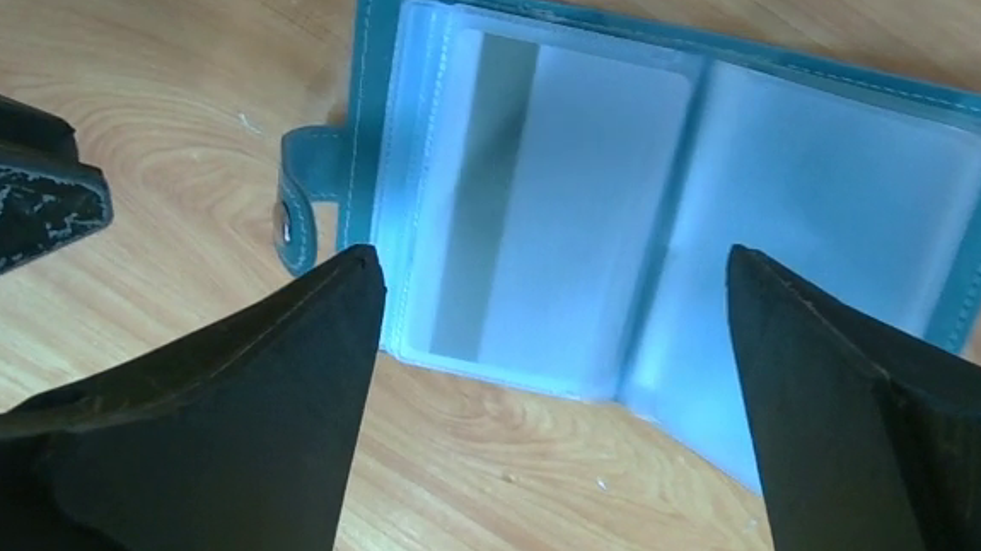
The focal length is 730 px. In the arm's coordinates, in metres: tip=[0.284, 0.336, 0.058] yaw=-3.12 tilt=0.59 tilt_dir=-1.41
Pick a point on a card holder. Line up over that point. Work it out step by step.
Card holder: pixel (570, 147)
Spot straight below the gripper: (545, 216)
Gap right in the picture ≈ 0.006 m
Gap up in the picture ≈ 0.017 m
Picture right, in the arm's axes = (cos(yaw), sin(yaw)) = (cos(-3.12), sin(-3.12)) = (-1.000, -0.022)
Picture up, in the arm's axes = (-sin(yaw), cos(yaw)) = (0.022, -1.000)
Move = gap right * picture right + gap up * picture up = 0.006 * (-1.000, -0.022) + 0.017 * (0.022, -1.000) = (-0.006, -0.017) m
New position = tip + move = (0.284, 0.336) + (-0.006, -0.017) = (0.278, 0.319) m
Length of the move = sqrt((-0.006)^2 + (-0.017)^2) = 0.018 m
Lined up before moving (within 0.02 m)? 0.018 < 0.02, so yes
